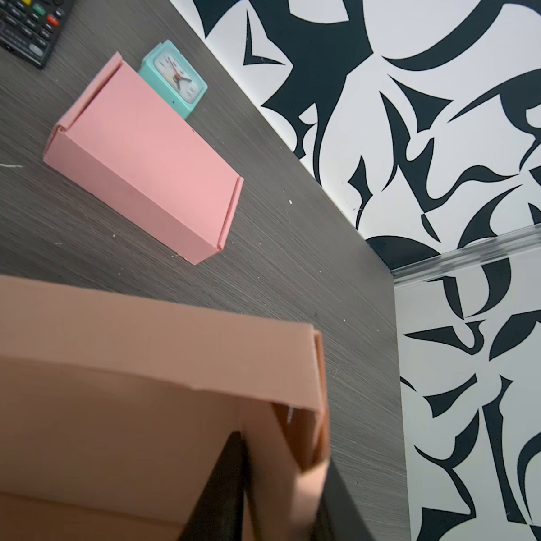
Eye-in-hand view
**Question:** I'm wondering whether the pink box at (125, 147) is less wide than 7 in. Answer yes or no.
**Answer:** yes

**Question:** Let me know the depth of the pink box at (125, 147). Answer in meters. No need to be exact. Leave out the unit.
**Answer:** 0.25

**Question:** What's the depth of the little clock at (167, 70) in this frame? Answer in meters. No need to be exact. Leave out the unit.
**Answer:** 0.33

